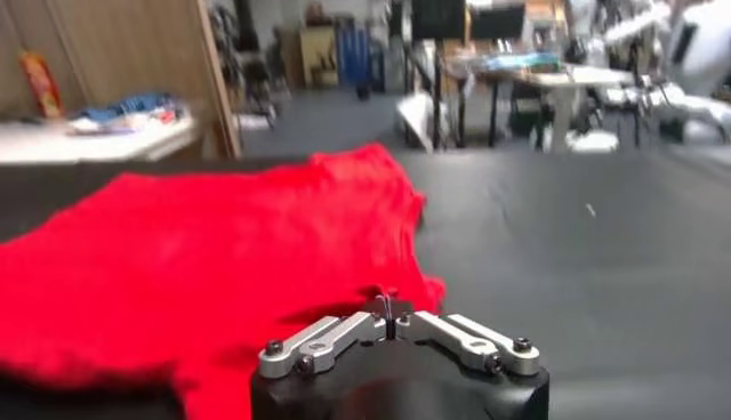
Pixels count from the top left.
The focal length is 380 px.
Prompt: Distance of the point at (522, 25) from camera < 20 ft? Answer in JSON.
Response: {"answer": true}

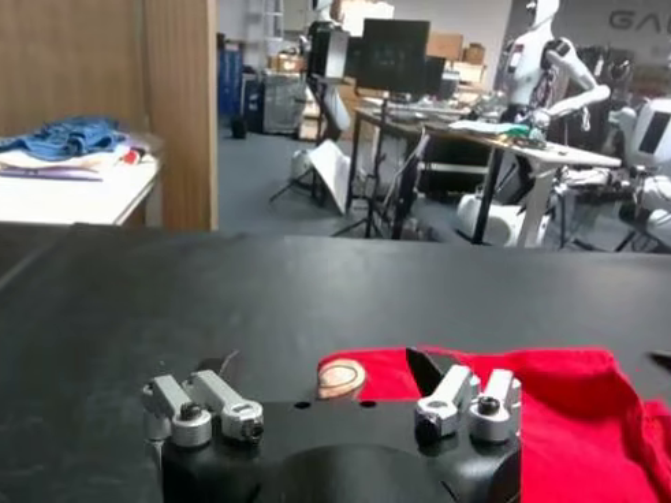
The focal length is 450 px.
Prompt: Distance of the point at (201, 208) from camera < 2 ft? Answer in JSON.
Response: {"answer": false}

